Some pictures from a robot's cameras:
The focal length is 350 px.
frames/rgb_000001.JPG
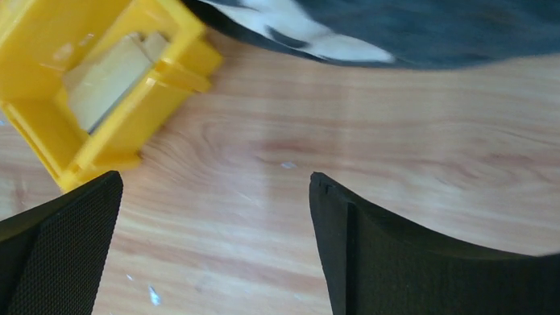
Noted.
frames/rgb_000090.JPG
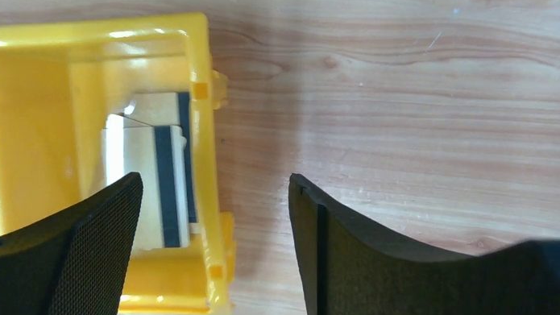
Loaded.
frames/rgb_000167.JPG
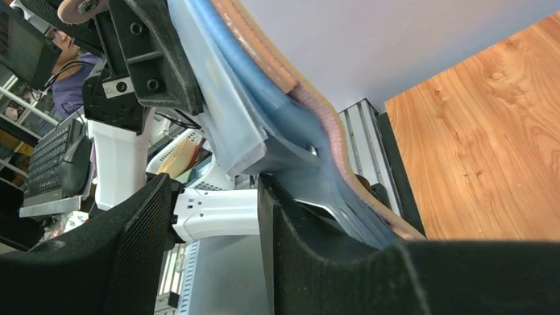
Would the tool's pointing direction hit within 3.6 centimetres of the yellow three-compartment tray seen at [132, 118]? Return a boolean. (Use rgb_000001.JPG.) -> false
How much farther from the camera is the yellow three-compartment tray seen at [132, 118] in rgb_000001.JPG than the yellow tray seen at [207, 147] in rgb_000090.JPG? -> 7.1 centimetres
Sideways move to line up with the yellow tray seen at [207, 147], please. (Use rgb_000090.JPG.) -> left 0.4 centimetres
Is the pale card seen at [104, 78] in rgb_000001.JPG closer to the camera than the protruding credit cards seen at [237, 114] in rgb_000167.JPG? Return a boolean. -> false
